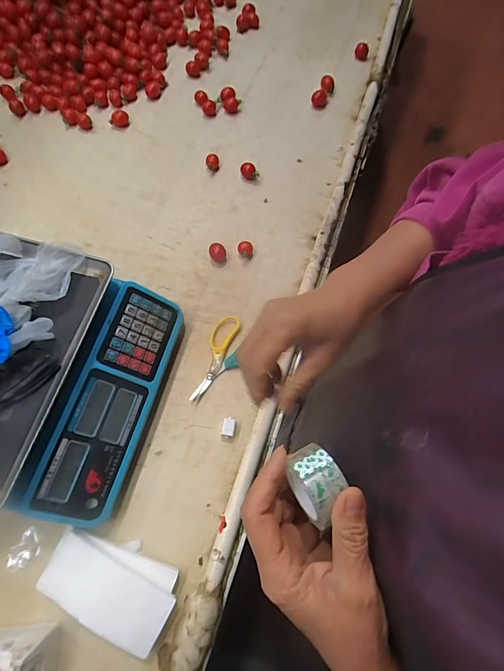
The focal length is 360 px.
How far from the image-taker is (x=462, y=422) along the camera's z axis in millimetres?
195

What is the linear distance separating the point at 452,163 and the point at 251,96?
60.9 centimetres

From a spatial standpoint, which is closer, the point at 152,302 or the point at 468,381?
the point at 468,381

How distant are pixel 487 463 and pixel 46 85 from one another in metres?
1.04

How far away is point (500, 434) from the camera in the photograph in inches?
6.98

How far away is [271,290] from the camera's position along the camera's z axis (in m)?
0.64

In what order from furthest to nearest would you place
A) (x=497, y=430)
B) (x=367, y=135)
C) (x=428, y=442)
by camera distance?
(x=367, y=135) > (x=428, y=442) > (x=497, y=430)

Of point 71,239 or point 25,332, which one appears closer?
point 25,332

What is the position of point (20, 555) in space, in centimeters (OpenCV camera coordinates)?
(-30.3, 28.9, 47.1)

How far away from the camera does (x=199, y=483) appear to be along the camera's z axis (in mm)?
524

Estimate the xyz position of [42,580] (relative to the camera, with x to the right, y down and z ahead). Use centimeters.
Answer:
(-25.5, 29.9, 43.7)

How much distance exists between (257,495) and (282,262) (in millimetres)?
490

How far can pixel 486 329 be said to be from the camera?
8.23 inches

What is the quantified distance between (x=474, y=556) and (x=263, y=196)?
0.67 m

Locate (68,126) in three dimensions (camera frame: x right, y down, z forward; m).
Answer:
(-0.387, -0.440, 0.754)

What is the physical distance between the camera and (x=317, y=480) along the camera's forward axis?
22.6 cm

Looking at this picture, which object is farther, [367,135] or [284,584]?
[367,135]

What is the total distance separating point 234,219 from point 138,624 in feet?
2.08

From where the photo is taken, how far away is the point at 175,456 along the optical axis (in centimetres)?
53.5

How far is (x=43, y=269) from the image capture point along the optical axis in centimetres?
48.6

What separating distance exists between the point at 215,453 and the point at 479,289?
42.4 centimetres

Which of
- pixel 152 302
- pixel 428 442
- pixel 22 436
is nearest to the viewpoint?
pixel 428 442

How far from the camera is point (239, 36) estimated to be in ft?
2.85
